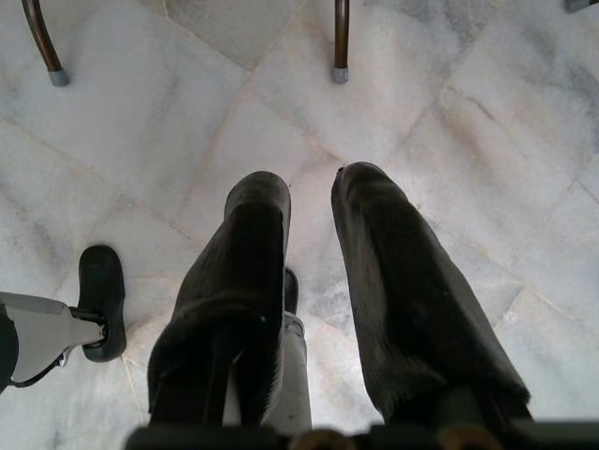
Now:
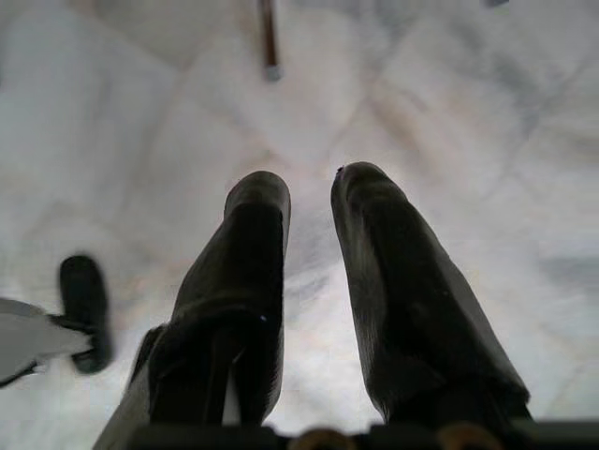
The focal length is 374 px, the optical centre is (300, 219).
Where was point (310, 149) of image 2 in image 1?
[372, 153]
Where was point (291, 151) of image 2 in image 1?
[353, 154]
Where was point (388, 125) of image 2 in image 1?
[453, 131]
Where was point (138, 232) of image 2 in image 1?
[197, 228]
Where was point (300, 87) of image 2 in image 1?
[366, 90]
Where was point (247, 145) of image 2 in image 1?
[309, 147]
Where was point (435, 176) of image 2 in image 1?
[499, 186]
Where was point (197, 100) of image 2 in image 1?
[262, 100]
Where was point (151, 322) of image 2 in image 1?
hidden
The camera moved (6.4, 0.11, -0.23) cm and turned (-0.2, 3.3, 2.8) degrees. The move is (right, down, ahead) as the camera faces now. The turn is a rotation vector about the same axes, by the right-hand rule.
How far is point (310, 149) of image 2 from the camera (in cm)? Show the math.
In image 1: (372, 153)
Lens distortion: small
Corrected for the turn = (372, 153) rotated by (0.2, -3.3, -2.8) degrees = (347, 149)
Parallax in x = 347 - 310 = 37 px
Pixels from centre = 347 - 300 = 47 px
Depth = (focal length * move right - pixels from centre * move ahead) / parallax = (374 * 6.4 - 47 * (-0.23)) / 37 = (2393.6 - (-10.81)) / 37 = 2404.41 / 37 = 65.0 cm
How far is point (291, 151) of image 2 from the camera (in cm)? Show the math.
In image 1: (353, 154)
Lens distortion: small
Corrected for the turn = (353, 154) rotated by (0.2, -3.3, -2.8) degrees = (328, 151)
Parallax in x = 328 - 291 = 37 px
Pixels from centre = 328 - 300 = 28 px
Depth = (focal length * move right - pixels from centre * move ahead) / parallax = (374 * 6.4 - 28 * (-0.23)) / 37 = (2393.6 - (-6.44)) / 37 = 2400.04 / 37 = 64.9 cm
